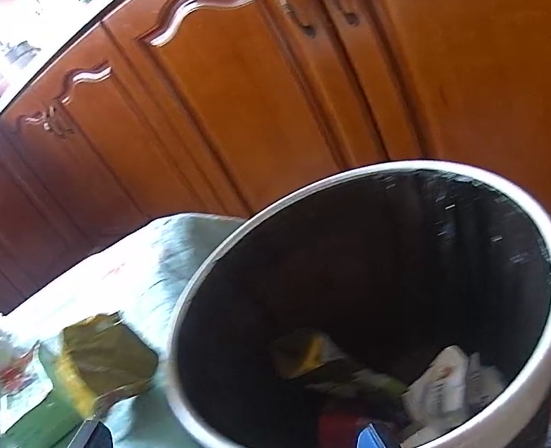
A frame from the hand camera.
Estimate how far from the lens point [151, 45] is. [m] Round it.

0.80 m

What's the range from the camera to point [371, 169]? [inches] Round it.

11 in

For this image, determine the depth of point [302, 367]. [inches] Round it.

10 in

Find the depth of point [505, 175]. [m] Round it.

0.62 m

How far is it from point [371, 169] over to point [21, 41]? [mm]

1815 mm

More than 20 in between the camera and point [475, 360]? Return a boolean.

false

